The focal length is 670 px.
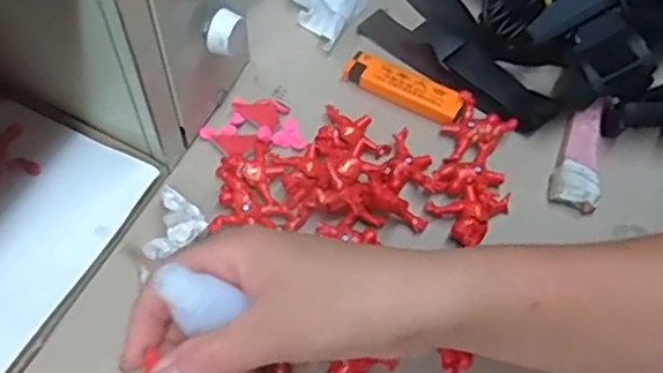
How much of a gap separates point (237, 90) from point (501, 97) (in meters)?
0.17

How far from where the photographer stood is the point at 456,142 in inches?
17.19

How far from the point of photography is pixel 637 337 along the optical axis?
1.029 ft

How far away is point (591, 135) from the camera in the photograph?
0.43 meters

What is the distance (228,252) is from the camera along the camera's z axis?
0.29m

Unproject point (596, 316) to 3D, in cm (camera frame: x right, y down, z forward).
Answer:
(11.4, 5.7, 31.0)

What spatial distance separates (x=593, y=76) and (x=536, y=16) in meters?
0.07

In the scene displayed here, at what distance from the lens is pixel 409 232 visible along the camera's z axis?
408mm

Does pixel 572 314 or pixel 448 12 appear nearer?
pixel 572 314

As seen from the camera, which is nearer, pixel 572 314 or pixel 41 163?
pixel 572 314

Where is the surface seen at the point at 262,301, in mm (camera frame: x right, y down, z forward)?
(-29, 48, 275)

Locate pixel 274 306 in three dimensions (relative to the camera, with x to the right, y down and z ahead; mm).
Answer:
(-24, 50, 274)

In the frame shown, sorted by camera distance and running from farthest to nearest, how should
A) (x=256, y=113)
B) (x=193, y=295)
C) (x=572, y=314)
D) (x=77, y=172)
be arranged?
(x=256, y=113) → (x=77, y=172) → (x=572, y=314) → (x=193, y=295)

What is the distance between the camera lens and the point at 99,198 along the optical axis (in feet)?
1.28

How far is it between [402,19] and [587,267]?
262 mm

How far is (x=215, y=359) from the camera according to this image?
27.2 centimetres

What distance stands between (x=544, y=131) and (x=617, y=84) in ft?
0.16

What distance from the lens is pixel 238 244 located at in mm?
290

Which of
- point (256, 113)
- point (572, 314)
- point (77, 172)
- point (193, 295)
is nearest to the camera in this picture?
point (193, 295)

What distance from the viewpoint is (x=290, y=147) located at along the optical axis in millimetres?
433

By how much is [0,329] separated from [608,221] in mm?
352

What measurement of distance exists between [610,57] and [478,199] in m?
0.12

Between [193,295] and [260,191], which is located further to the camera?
[260,191]
